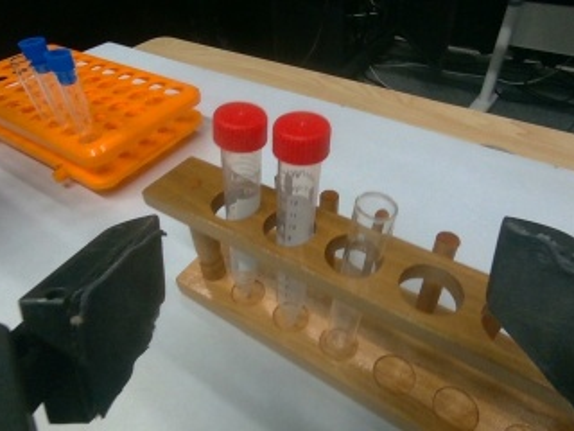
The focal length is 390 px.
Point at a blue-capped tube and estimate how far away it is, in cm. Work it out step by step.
Pixel: (58, 56)
Edge pixels: (56, 49), (88, 141)
Span in pixels = √((88 - 56)² + (141 - 49)²) = 97 px
Actual span ≈ 6.5 cm
Depth = focal length · actual span / span in pixels = 390 · 6.5 / 97 = 26.1 cm
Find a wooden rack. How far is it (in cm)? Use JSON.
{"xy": [436, 372], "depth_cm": 18.8}
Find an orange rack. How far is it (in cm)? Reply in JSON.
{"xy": [146, 117], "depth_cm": 31.8}
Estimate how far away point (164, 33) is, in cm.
153.4
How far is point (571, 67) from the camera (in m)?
1.730
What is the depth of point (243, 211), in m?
0.170
